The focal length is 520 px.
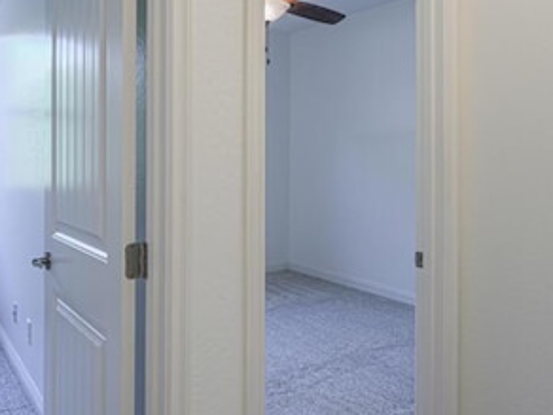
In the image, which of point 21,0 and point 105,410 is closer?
point 105,410

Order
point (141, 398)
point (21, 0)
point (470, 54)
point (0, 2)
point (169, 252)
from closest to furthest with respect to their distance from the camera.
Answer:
point (169, 252) < point (141, 398) < point (470, 54) < point (21, 0) < point (0, 2)

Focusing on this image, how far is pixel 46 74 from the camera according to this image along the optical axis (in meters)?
2.28

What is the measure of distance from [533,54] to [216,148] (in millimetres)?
1082

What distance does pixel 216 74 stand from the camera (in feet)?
4.10

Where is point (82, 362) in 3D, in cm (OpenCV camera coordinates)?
(-60, 47, 163)

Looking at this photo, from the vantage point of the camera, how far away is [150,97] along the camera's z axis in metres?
1.23

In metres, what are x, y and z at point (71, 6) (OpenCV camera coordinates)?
(-0.69, -0.68, 1.66)

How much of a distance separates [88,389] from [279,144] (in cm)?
451

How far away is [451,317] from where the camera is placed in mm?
1906

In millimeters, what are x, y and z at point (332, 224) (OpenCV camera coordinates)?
(562, 151, 5492)

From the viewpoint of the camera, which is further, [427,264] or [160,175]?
[427,264]

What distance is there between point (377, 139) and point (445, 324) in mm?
3262

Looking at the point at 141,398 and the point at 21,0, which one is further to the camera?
the point at 21,0

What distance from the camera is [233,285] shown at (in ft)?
4.38

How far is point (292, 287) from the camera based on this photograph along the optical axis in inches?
207

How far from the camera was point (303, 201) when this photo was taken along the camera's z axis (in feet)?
19.2

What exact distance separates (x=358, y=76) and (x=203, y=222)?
412 centimetres

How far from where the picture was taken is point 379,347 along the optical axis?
12.1ft

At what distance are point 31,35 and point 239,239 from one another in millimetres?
2032

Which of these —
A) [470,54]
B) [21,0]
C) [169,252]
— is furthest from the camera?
[21,0]

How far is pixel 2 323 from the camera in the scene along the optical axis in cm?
355

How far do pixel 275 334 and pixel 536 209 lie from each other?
2.53 metres
